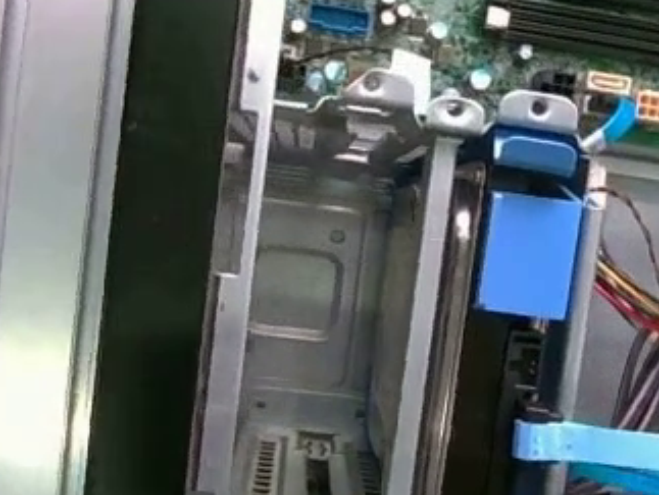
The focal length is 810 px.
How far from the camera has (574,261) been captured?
18.6 cm

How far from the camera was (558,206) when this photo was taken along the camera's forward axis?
0.580 feet

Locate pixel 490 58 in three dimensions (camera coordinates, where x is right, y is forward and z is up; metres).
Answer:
(0.064, 0.317, 0.075)

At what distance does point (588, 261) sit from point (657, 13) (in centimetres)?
17.7

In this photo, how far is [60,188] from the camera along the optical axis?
0.338m

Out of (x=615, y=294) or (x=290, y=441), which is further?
(x=290, y=441)

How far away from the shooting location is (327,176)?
0.333 meters

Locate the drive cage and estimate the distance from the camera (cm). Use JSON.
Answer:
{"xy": [309, 324], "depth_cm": 33.6}

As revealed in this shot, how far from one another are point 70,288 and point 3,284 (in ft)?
0.087

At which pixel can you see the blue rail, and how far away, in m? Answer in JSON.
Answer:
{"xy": [537, 247], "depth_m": 0.178}

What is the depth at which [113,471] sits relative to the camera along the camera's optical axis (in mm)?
160

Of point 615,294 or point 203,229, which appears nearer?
point 203,229

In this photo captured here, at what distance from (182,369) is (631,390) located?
0.188m

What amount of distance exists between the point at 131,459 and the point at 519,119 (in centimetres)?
10.6

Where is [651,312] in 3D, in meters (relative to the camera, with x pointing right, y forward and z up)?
(0.110, 0.267, -0.022)

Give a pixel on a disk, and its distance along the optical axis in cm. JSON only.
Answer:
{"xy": [466, 324], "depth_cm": 18.2}

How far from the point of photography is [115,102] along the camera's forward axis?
0.337 metres

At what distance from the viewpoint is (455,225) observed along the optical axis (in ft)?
0.610

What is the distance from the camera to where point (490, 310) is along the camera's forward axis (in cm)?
17.9

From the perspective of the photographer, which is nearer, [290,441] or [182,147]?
[182,147]
